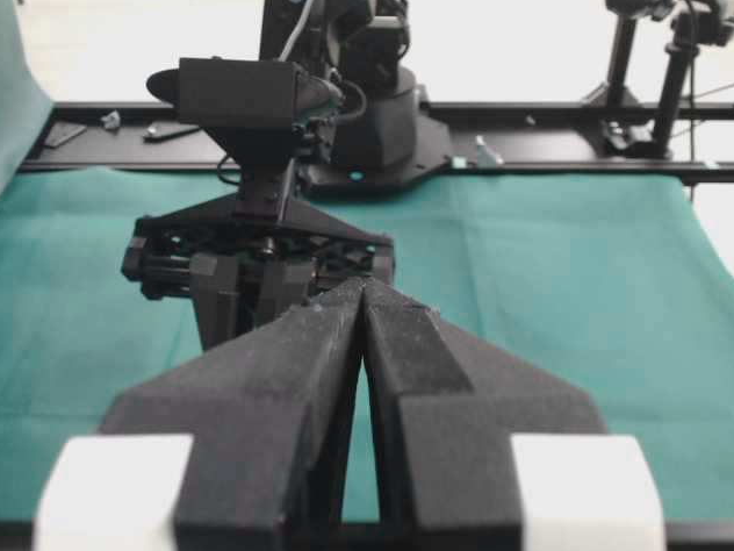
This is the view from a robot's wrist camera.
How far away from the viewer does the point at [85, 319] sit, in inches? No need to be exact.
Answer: 21 inches
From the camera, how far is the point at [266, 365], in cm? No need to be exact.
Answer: 7 centimeters
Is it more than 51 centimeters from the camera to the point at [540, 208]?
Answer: Yes
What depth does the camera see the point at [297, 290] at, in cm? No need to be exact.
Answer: 31 centimeters
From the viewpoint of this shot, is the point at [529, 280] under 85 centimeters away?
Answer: Yes
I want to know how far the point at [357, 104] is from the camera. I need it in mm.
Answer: 609 millimeters
